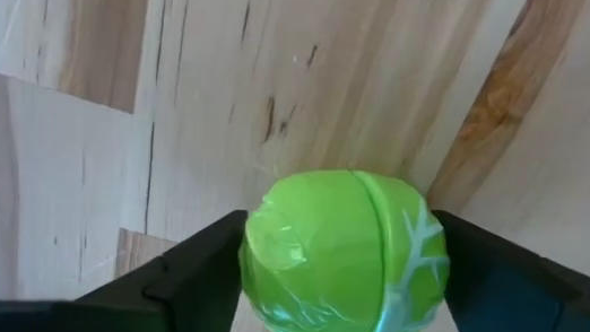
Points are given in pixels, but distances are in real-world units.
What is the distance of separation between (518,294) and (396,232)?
25 millimetres

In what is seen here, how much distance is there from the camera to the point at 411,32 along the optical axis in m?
0.090

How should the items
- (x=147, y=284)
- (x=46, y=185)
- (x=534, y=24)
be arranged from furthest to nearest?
(x=46, y=185) → (x=534, y=24) → (x=147, y=284)

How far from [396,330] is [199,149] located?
0.229 ft

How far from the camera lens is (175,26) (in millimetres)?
93

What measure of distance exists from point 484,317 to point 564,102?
0.202 feet

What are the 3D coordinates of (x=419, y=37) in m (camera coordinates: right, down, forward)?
(0.031, -0.032, 0.090)

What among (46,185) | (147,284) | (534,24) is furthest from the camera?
(46,185)

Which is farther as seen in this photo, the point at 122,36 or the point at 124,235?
the point at 124,235

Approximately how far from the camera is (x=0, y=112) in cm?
10.5

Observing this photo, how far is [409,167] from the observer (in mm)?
105

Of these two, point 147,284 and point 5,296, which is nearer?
point 147,284

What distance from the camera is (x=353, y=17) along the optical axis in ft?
0.292

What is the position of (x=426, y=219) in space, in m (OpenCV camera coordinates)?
(0.031, 0.013, 0.084)

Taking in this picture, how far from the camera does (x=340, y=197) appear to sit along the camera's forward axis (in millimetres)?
84

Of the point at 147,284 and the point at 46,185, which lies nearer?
the point at 147,284

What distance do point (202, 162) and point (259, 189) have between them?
0.060 ft

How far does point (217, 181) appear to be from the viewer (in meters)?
0.110

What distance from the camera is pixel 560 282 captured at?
0.062 m

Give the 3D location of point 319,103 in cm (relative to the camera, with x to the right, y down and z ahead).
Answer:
(0.7, -1.7, 9.9)

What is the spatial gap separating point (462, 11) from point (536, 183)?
5.6 cm

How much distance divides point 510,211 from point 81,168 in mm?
130

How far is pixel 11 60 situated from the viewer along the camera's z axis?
99 millimetres
